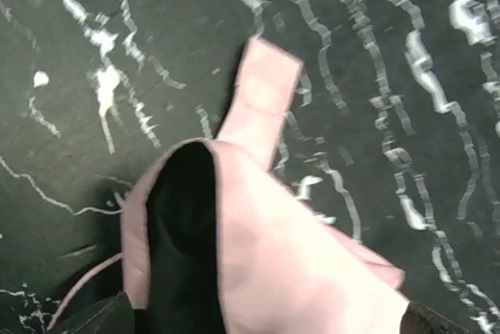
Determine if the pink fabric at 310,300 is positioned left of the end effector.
no
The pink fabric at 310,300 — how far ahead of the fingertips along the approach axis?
0.013 m
